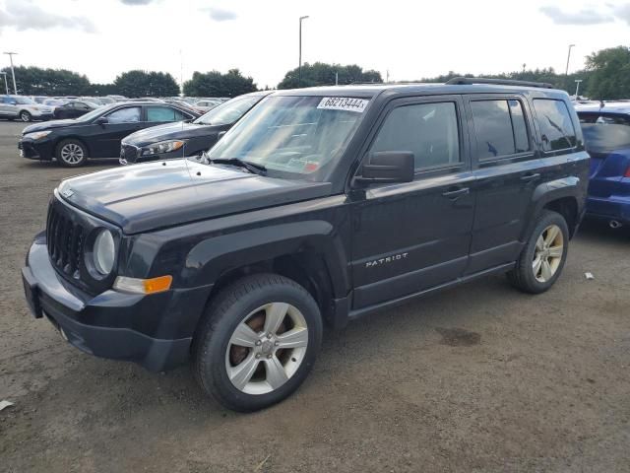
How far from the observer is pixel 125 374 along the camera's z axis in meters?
3.38

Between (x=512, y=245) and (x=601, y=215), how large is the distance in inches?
97.8

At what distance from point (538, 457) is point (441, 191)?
176 centimetres

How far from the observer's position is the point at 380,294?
3.49 m

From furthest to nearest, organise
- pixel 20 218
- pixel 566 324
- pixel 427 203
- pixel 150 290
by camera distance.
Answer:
pixel 20 218
pixel 566 324
pixel 427 203
pixel 150 290

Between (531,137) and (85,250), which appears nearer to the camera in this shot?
(85,250)

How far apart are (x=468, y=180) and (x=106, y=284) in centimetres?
255

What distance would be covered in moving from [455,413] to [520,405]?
1.38 feet

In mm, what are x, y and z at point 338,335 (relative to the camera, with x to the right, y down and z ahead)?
(178, 762, 4016)

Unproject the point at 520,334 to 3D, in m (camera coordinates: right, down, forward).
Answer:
(1.60, 0.76, 4.07)

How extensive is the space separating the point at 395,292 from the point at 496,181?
1241mm

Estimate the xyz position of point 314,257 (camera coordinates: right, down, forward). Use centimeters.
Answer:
(0, 13, 314)

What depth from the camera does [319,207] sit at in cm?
305

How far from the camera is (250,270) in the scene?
3.04 metres

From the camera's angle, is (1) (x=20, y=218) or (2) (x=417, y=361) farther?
(1) (x=20, y=218)

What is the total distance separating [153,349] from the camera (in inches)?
104

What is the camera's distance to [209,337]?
8.98 ft

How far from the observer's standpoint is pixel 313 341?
3.14m

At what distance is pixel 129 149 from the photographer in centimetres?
883

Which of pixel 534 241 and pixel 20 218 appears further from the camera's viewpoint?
pixel 20 218

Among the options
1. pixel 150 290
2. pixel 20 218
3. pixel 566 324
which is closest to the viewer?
pixel 150 290

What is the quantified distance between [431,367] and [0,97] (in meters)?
37.2

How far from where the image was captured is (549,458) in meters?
2.67
